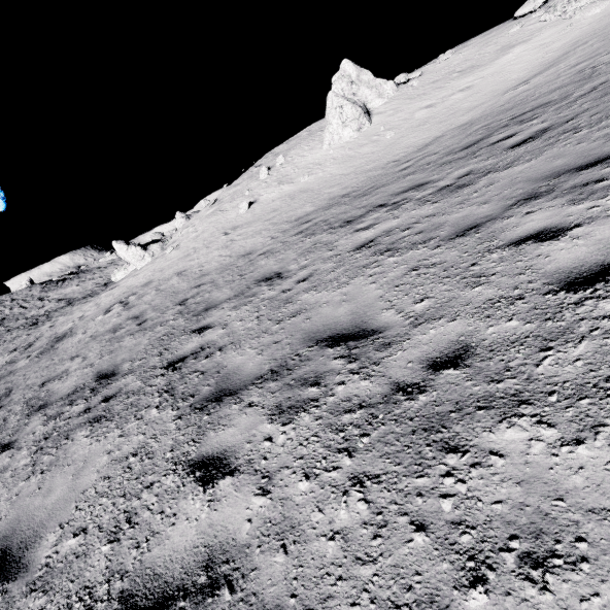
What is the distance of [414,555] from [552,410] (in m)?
1.14

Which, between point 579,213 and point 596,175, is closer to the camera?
point 579,213

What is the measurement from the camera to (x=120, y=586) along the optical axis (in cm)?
239

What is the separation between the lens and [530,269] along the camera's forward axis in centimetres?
314

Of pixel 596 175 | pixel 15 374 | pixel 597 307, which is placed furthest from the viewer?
pixel 15 374

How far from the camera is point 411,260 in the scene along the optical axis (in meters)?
4.72

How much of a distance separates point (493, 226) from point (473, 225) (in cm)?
36

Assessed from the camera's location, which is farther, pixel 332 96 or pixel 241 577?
pixel 332 96

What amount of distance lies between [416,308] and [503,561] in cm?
244

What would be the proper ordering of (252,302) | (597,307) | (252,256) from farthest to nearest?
(252,256)
(252,302)
(597,307)

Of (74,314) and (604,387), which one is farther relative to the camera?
(74,314)

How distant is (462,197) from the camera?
19.5ft

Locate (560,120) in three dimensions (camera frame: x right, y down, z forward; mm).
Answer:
(5389, -3903, 6909)

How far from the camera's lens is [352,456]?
2354 mm

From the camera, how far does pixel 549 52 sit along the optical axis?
13481 millimetres

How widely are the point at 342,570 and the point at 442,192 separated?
6.84 m

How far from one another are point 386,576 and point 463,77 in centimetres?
2111

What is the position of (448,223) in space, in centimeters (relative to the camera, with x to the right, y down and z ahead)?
(228, -130, 520)

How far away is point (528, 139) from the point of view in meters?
6.92

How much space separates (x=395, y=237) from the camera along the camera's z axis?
5.94 metres

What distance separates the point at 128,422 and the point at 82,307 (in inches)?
887

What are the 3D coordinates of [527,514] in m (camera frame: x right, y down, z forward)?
(1.08, 1.02, 1.54)

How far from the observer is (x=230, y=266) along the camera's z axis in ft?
36.0
